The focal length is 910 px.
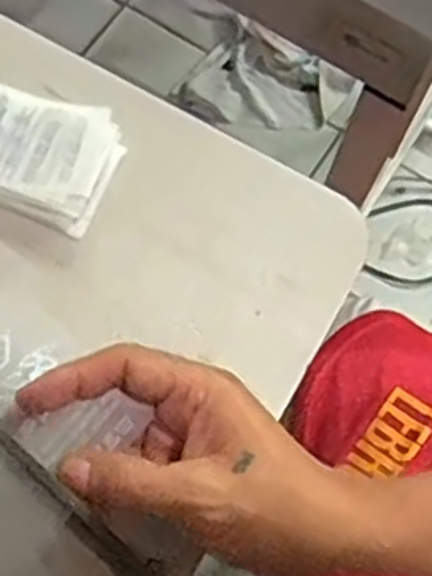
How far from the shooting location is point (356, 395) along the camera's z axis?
57.8 centimetres

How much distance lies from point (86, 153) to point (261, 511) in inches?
8.30

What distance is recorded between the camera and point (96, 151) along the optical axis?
472mm

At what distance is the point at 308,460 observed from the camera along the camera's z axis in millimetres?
382

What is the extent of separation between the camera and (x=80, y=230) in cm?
46.7

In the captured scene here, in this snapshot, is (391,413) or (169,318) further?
(391,413)

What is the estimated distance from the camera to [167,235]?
1.548ft

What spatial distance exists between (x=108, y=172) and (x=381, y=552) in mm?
234

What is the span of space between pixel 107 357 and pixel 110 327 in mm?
70

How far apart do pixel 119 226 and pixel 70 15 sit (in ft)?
3.233

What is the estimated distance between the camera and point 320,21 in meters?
0.612

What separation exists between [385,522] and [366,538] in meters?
0.011

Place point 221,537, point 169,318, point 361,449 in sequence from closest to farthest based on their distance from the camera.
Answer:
point 221,537
point 169,318
point 361,449

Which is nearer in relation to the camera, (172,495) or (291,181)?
(172,495)

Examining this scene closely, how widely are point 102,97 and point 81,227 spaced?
76mm

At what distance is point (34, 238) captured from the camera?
1.528ft

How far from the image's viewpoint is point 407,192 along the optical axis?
1.308 metres

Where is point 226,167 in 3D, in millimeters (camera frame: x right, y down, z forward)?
(5, -64, 483)

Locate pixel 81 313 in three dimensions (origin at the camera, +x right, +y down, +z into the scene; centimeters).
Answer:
(-6.7, 1.3, 45.4)

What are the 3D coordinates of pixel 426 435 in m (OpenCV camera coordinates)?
(0.124, 0.087, 0.544)

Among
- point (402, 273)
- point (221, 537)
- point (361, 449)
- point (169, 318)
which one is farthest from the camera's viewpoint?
point (402, 273)

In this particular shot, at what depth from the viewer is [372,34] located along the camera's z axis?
0.596 meters
